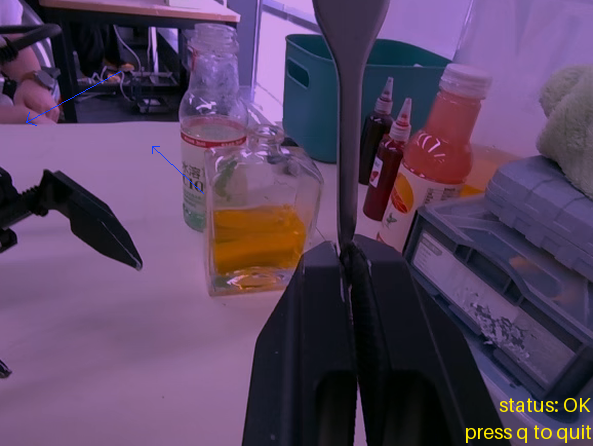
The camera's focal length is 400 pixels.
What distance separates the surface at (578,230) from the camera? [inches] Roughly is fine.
10 in, roughly.

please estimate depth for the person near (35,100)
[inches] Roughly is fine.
Somewhere near 40 in.

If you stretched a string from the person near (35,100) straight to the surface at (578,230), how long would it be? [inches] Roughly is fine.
roughly 47 in

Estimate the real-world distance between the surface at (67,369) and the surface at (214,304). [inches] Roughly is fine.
Somewhere around 5 in.

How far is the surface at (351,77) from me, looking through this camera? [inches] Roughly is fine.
Estimated at 4 in.

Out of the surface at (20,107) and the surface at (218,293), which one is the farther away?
It would be the surface at (20,107).

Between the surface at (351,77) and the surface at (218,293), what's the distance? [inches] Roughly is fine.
Just about 11 in.

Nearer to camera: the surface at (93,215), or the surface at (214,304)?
The surface at (93,215) sits closer.

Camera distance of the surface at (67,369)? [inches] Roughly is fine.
It's roughly 11 in from the lens.

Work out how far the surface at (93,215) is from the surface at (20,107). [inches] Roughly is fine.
I get 36 in.

